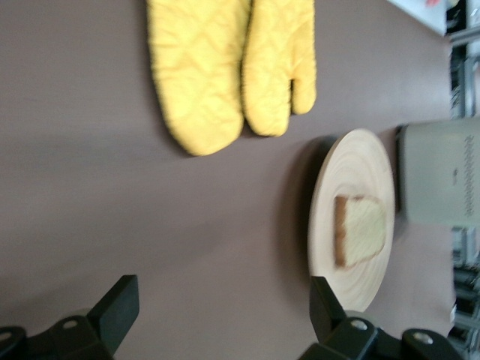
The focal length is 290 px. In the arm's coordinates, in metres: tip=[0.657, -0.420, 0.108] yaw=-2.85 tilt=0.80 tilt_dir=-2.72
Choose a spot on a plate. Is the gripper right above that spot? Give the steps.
Plate: pixel (355, 166)
Spot straight below the gripper: (135, 259)
Offset right in the picture ≈ 0.373 m
Offset up in the picture ≈ 0.089 m
Picture right, in the arm's axes = (cos(yaw), sin(yaw)) = (cos(-2.85), sin(-2.85)) = (-0.958, -0.287)
Picture up, in the arm's axes = (-sin(yaw), cos(yaw)) = (0.287, -0.958)
Move = offset right × picture right + offset up × picture up = 0.373 × (-0.958, -0.287) + 0.089 × (0.287, -0.958) = (-0.332, -0.192) m
New position = tip + move = (0.657, -0.420) + (-0.332, -0.192) = (0.325, -0.612) m
Distance to move = √((-0.332)² + (-0.192)²) = 0.384 m
Lined up (within 0.02 m)? 0.384 ≥ 0.02, so no
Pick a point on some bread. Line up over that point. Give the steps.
Bread: pixel (361, 215)
Spot straight below the gripper: (135, 259)
Offset right in the picture ≈ 0.360 m
Offset up in the picture ≈ 0.009 m
Picture right, in the arm's axes = (cos(yaw), sin(yaw)) = (cos(-2.85), sin(-2.85)) = (-0.958, -0.287)
Picture up, in the arm's axes = (-sin(yaw), cos(yaw)) = (0.287, -0.958)
Move = offset right × picture right + offset up × picture up = 0.360 × (-0.958, -0.287) + 0.009 × (0.287, -0.958) = (-0.342, -0.112) m
New position = tip + move = (0.657, -0.420) + (-0.342, -0.112) = (0.315, -0.532) m
Distance to move = √((-0.342)² + (-0.112)²) = 0.360 m
Lined up before the move (within 0.02 m)? 0.360 ≥ 0.02, so no
